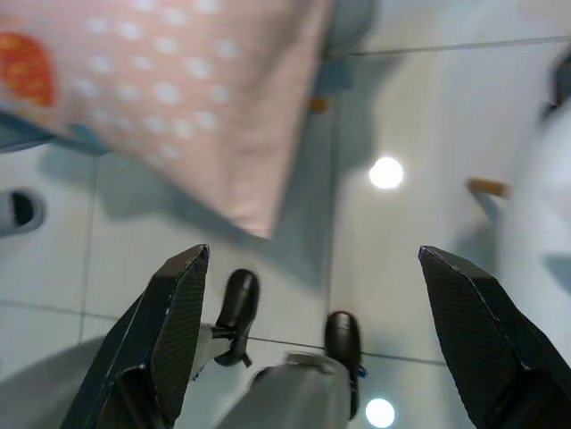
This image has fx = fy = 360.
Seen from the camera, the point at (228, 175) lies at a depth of 30 centimetres.
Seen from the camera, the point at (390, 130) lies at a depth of 71 centimetres.
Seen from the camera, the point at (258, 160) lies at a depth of 31 centimetres.
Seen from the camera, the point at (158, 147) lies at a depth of 29 centimetres.
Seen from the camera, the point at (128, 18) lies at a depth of 26 centimetres.
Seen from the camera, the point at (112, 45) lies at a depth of 27 centimetres.
